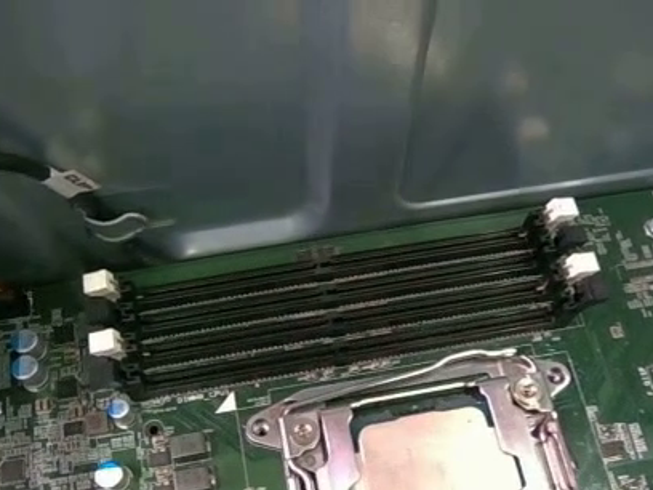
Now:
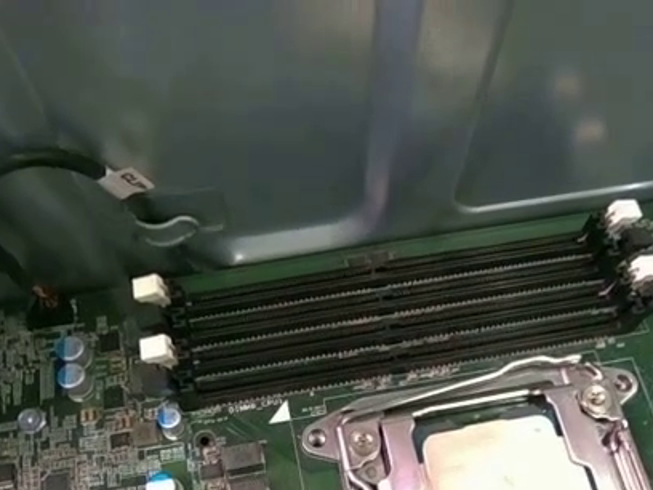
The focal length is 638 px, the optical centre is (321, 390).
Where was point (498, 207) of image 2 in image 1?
[442, 203]
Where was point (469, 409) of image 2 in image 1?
[407, 400]
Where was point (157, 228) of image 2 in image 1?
[106, 224]
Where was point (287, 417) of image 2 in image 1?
[233, 407]
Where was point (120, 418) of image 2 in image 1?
[73, 408]
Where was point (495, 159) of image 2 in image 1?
[434, 158]
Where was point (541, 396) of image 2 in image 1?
[476, 388]
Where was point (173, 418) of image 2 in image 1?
[122, 409]
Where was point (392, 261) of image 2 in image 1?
[338, 256]
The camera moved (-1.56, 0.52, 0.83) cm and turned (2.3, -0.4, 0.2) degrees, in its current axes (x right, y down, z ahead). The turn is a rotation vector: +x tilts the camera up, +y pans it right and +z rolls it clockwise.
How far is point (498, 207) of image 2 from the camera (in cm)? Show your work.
In image 1: (442, 203)
Lens distortion: small
With the camera's turn undone = (442, 203) rotated by (-2.3, 0.4, -0.2) degrees = (445, 230)
Disparity in x = 445 − 498 = -53 px
Pixels from centre = 445 − 321 = 124 px
Depth = (focal length × move right − pixels from centre × move ahead) ÷ disparity = (638 × (-1.56) − 124 × 0.83) ÷ (-53) = (-995.28 − 102.92) ÷ (-53) = -1098.2 ÷ (-53) = 20.7 cm
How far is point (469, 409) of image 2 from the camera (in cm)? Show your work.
In image 1: (407, 400)
Lens distortion: small
With the camera's turn undone = (407, 400) rotated by (-2.3, 0.4, -0.2) degrees = (412, 425)
Disparity in x = 412 − 469 = -57 px
Pixels from centre = 412 − 321 = 91 px
Depth = (focal length × move right − pixels from centre × move ahead) ÷ disparity = (638 × (-1.56) − 91 × 0.83) ÷ (-57) = (-995.28 − 75.53) ÷ (-57) = -1070.81 ÷ (-57) = 18.8 cm
